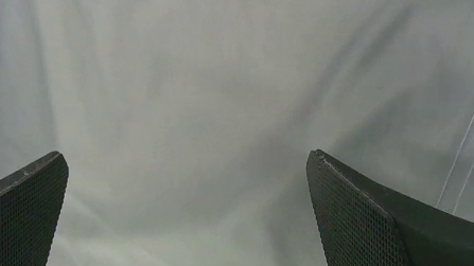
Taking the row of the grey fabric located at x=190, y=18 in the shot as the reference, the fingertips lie below it.
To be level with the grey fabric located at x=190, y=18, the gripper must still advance 124 millimeters.
